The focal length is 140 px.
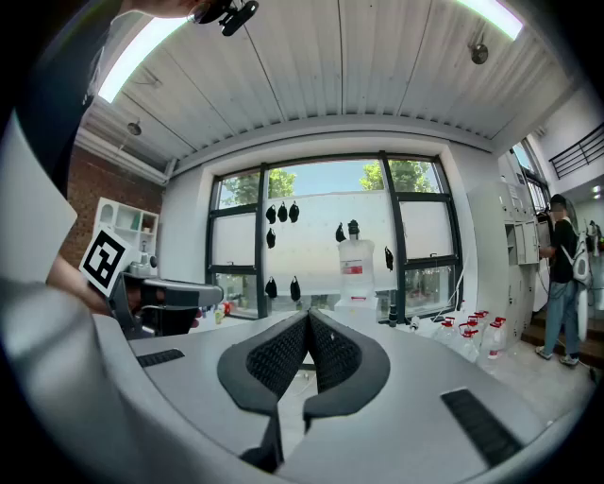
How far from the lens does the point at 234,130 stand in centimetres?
153.4

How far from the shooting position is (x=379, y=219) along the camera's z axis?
163.2cm

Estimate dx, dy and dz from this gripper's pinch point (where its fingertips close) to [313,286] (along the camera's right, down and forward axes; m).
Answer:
(0.065, 0.482, 1.556)

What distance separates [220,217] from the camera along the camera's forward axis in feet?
6.447

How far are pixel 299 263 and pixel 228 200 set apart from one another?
1.495 m

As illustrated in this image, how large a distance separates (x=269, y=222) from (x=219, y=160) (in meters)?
1.267

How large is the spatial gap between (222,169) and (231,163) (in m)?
0.261

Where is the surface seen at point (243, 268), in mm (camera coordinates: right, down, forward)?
(-866, 352, 1763)

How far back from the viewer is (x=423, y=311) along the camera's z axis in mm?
1411

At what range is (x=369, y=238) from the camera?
1623mm

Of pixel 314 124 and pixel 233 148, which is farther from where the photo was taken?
pixel 233 148

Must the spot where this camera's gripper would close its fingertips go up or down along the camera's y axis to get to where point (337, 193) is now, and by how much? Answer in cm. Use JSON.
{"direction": "up", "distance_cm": 67.8}

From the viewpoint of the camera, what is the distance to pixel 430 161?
5.189ft

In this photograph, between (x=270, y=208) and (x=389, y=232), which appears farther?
(x=270, y=208)

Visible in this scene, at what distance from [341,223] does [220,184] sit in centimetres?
208.3

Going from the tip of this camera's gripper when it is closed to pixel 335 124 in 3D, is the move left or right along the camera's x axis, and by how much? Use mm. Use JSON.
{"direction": "right", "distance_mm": 322}

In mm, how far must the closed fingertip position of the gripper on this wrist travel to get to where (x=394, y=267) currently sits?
1745

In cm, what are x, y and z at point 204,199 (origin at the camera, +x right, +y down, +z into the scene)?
(-160.6, -64.8, 186.3)

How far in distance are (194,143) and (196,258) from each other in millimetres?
1747

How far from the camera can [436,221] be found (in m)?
1.475

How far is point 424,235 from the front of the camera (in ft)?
4.864

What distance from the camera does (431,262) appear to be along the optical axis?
1.406 m

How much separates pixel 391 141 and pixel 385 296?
6.343ft

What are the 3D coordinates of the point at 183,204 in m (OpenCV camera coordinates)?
(-1.966, -0.588, 1.781)
